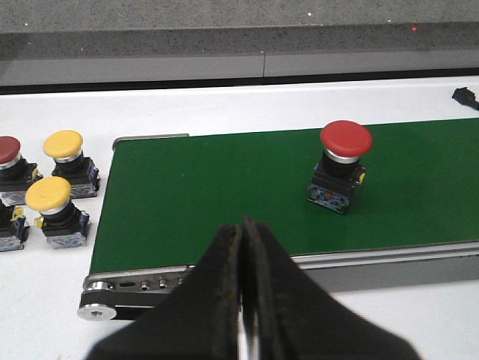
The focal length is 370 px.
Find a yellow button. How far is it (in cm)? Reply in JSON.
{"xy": [49, 193], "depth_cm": 32.8}
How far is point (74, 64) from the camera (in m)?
0.54
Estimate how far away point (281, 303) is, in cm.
7.0
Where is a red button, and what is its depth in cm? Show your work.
Pixel: (346, 138)
Edge pixels: (320, 138), (371, 138)
Size in the image = 371 - 320 = 51 px
True size ≈ 3.8 cm
Depth = focal length * true size / size in the image = 370 * 3.8 / 51 = 27.6 cm
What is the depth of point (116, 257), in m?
0.29
